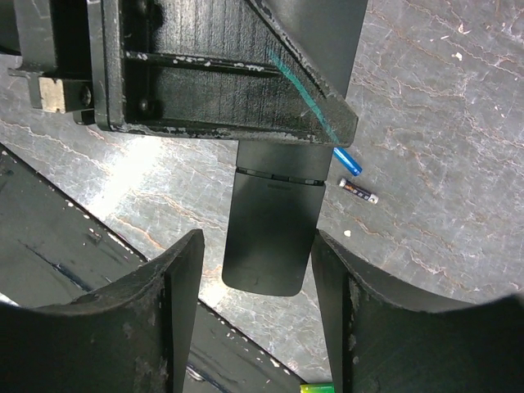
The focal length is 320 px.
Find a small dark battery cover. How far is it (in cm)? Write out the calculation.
Pixel: (273, 214)
Edges: (227, 230), (311, 241)
Span in the image = √((311 − 227)² + (241 − 230)²) = 85 px
Physical span ≈ 3.6 cm
Distance from the camera = focal length × physical span ÷ span in the image = 320 × 3.6 ÷ 85 = 13.6 cm
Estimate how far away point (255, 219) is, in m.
0.134
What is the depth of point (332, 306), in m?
0.106
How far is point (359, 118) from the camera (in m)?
0.311
